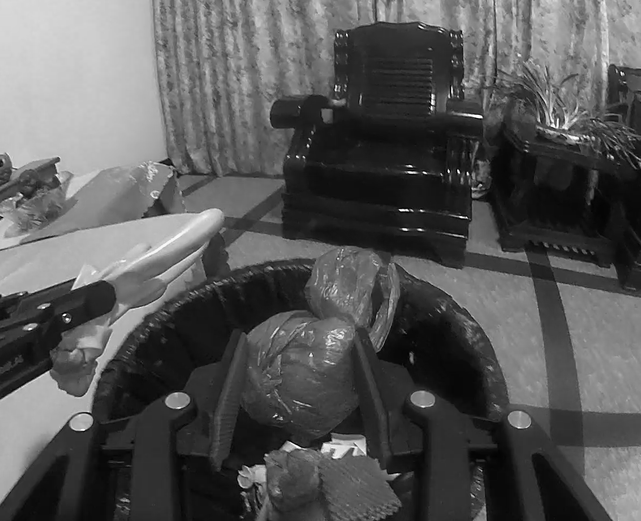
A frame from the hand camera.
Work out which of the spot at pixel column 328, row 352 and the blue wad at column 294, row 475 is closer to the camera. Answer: the spot at pixel column 328, row 352
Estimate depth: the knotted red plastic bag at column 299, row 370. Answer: ~0.111 m
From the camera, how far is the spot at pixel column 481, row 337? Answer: ~0.261 m
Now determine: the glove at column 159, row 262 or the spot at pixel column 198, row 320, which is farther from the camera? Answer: the spot at pixel column 198, row 320
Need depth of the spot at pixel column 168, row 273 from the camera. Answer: ~0.182 m
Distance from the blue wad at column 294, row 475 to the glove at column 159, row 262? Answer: ~0.296 m
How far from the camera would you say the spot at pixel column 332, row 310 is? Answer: ~0.127 m
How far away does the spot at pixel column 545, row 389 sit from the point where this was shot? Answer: ~0.717 m
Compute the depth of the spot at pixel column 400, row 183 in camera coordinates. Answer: ~1.182 m
